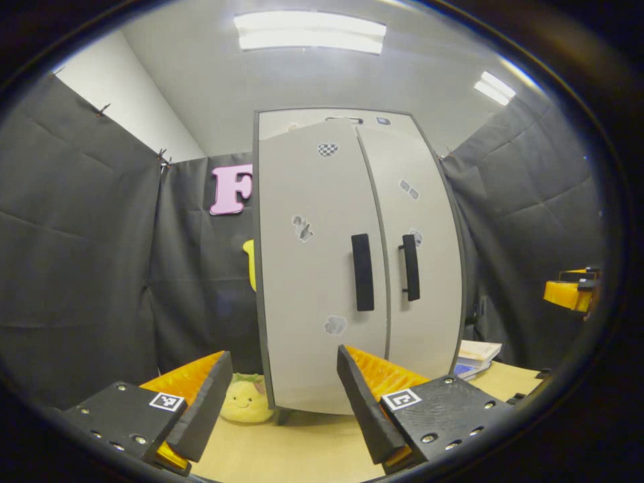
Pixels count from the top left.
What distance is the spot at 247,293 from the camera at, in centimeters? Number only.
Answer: 97.2
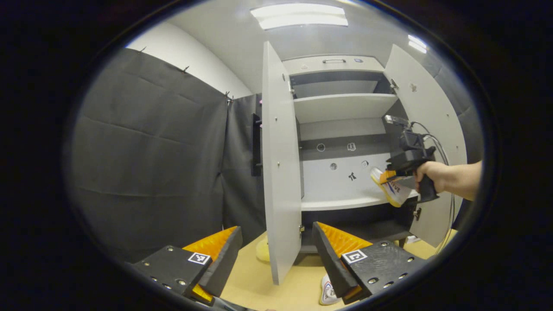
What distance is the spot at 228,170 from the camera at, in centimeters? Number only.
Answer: 115.1
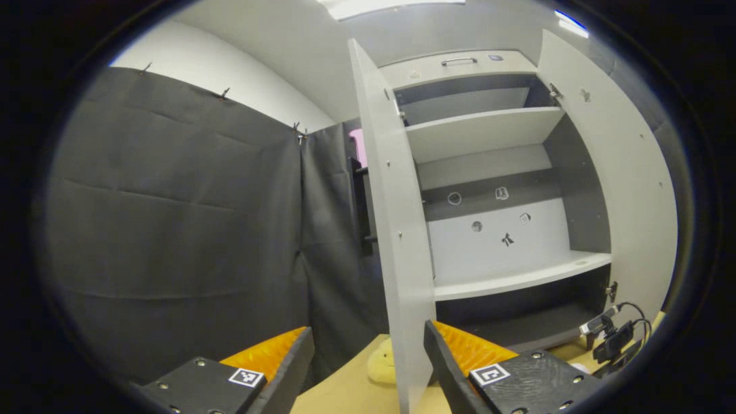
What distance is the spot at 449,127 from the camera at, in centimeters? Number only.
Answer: 53.0
